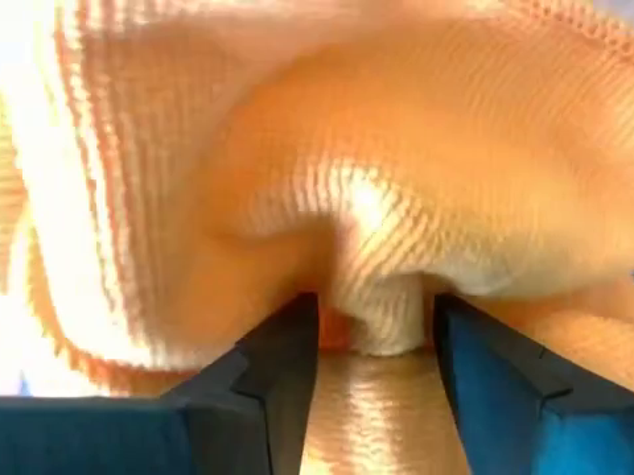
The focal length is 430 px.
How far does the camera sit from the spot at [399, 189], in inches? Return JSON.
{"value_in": 3.2}
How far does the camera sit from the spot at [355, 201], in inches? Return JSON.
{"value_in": 3.3}
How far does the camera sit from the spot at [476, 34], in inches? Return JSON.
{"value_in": 3.4}
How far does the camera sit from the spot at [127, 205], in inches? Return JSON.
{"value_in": 3.0}
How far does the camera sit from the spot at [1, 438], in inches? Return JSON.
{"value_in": 1.4}
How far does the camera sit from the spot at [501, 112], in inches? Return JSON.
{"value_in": 3.6}
